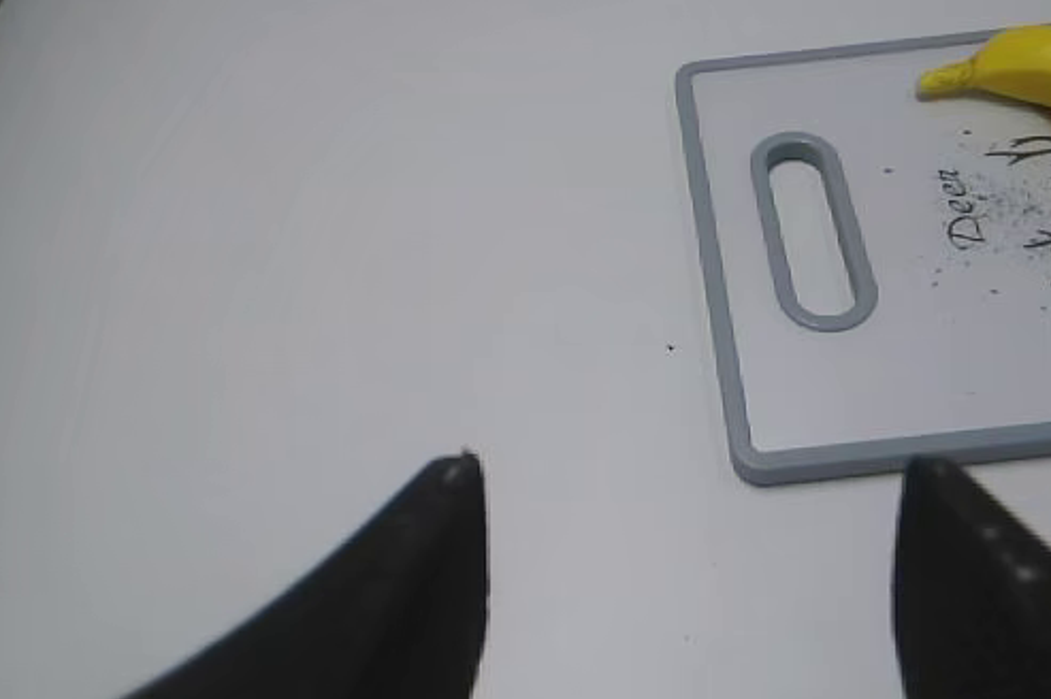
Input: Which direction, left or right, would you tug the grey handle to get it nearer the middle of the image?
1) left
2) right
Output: 1
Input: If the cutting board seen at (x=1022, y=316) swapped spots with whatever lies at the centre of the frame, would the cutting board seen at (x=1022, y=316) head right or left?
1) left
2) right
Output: 1
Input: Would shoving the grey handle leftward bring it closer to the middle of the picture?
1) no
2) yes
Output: 2
